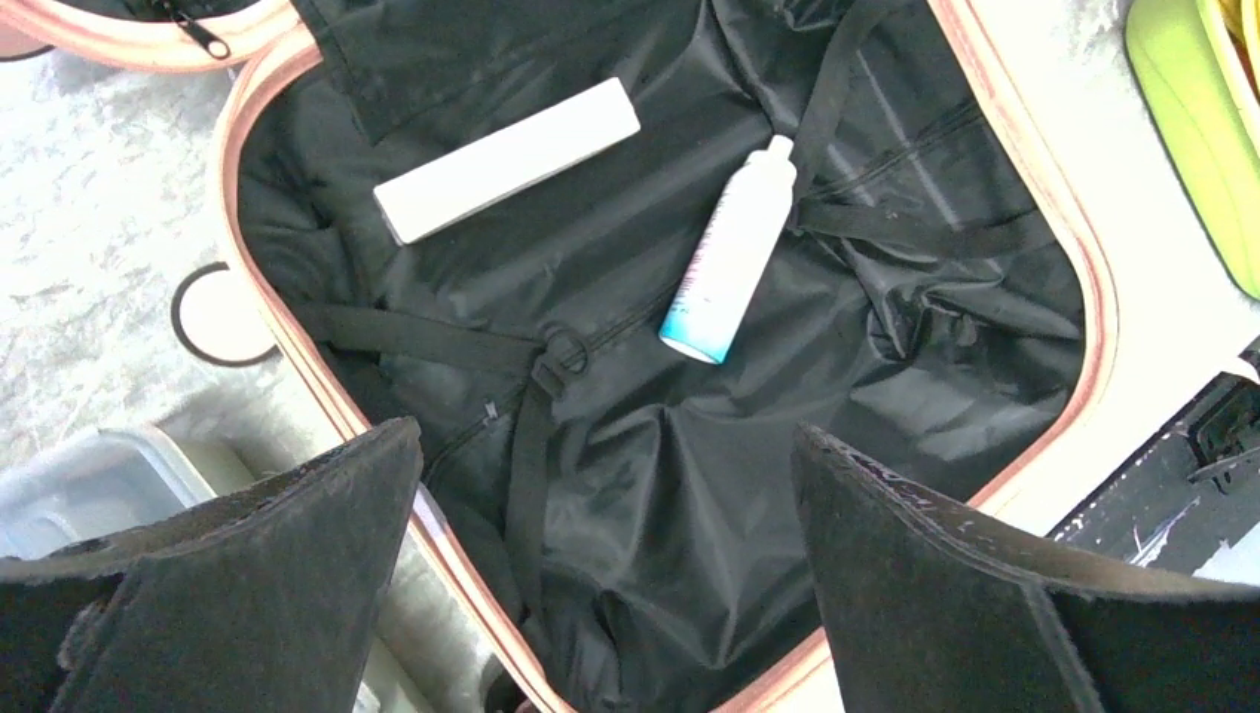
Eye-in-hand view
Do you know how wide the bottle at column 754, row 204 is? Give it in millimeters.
44
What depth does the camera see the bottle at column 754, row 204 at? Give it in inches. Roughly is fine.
16
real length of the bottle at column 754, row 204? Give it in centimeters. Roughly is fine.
16
